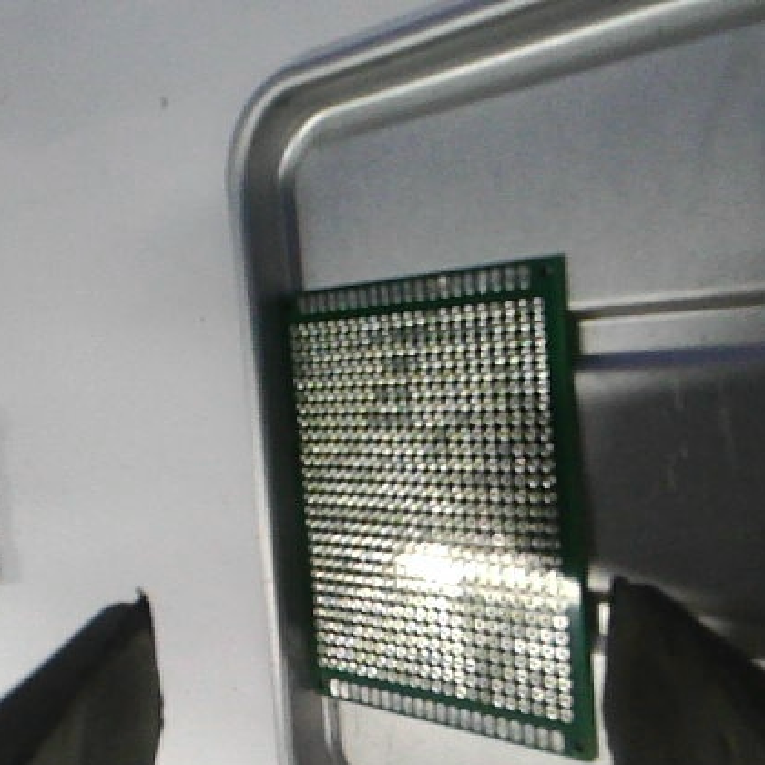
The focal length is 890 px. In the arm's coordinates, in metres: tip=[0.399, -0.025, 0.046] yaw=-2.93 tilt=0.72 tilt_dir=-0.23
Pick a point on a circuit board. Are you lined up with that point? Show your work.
Circuit board: at (438, 423)
Where the gripper would land if lowered vertically: (527, 595)
Offset right in the picture: about -0.017 m
Offset up in the picture: about 0.027 m
Picture right, in the arm's axes = (cos(yaw), sin(yaw)) = (cos(-2.93), sin(-2.93)) = (-0.978, -0.210)
Picture up, in the arm's axes = (-sin(yaw), cos(yaw)) = (0.210, -0.978)
Move = offset right * picture right + offset up * picture up = -0.017 * (-0.978, -0.210) + 0.027 * (0.210, -0.978) = (0.022, -0.023) m
New position = tip + move = (0.399, -0.025) + (0.022, -0.023) = (0.421, -0.048) m
Length of the move = sqrt(0.022^2 + (-0.023)^2) = 0.032 m
Lined up (within 0.02 m)? 0.032 >= 0.02, so no
